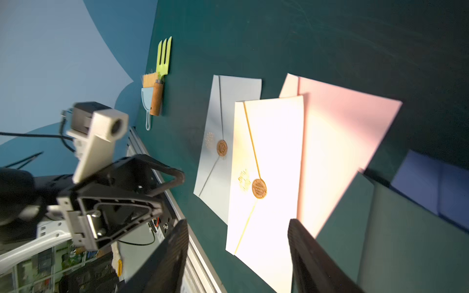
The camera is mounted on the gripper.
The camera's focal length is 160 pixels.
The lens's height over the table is 19.2 cm.
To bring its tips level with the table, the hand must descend 12.1 cm.
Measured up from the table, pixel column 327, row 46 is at 0.0 cm.
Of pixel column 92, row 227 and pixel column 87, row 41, pixel column 87, row 41 is lower.
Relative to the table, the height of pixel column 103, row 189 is 15.8 cm.
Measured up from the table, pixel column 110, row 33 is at 9.2 cm.
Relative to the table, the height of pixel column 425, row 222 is 0.0 cm.
